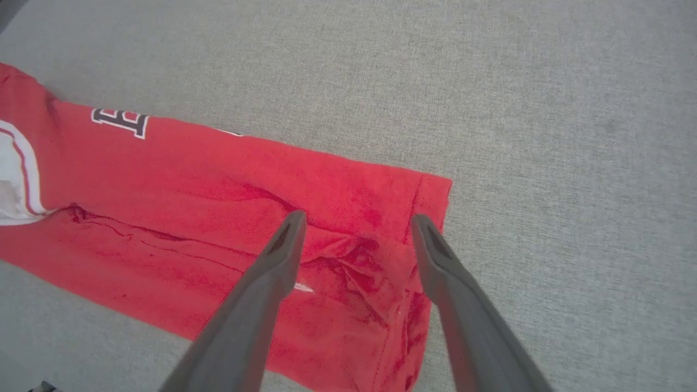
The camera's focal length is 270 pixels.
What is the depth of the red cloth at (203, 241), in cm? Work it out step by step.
Real span ≈ 13.6 cm
Endpoints: (179, 335), (231, 133)
Span in pixels = √((231 - 179)² + (335 - 133)²) = 209 px
Depth = focal length · real span / span in pixels = 270 · 13.6 / 209 = 17.6 cm
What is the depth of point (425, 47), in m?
0.199
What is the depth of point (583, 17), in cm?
18.9
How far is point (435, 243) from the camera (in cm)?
9.1
